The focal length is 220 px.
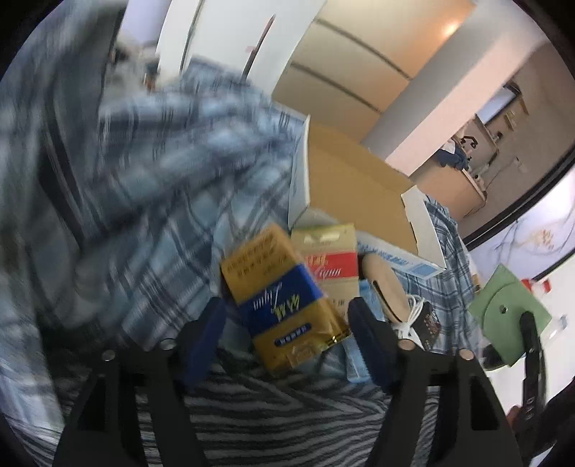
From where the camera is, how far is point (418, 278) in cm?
29.0

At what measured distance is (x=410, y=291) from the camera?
260 mm

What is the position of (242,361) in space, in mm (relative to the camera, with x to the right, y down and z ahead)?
(-28, 75, 122)

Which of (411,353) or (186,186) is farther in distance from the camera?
(186,186)

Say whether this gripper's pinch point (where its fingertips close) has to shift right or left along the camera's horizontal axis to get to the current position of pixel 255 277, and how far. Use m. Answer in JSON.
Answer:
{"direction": "left", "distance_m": 0.020}

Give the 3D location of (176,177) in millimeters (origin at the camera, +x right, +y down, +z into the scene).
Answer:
(-91, -53, 161)

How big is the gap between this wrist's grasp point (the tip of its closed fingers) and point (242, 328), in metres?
0.043

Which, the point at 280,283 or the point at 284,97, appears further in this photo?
the point at 284,97

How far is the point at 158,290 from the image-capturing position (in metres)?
0.128

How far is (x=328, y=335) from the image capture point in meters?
0.113

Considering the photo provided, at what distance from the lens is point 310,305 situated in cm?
12.0

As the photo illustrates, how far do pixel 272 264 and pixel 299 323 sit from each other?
4.0 centimetres

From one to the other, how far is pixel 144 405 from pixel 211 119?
0.272 metres

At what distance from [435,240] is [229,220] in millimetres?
301

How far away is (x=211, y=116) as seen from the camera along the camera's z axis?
0.220 m

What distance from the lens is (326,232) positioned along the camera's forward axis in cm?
17.5

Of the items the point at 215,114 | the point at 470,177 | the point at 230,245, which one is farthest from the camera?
the point at 470,177

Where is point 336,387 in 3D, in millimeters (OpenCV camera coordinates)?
(36, 107, 136)

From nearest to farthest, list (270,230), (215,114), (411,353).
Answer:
(411,353) → (270,230) → (215,114)

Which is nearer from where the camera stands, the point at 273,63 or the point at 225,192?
the point at 225,192

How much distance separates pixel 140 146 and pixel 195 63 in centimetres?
22.6

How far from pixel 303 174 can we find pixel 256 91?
23.6 cm

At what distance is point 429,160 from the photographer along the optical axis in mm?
1199

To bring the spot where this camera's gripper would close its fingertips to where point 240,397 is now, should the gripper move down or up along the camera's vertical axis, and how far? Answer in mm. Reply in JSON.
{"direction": "down", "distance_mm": 46}

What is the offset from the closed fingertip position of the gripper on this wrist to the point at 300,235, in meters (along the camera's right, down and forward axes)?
(0.011, -0.040, 0.048)

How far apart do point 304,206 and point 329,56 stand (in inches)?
36.32

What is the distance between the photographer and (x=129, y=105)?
126 millimetres
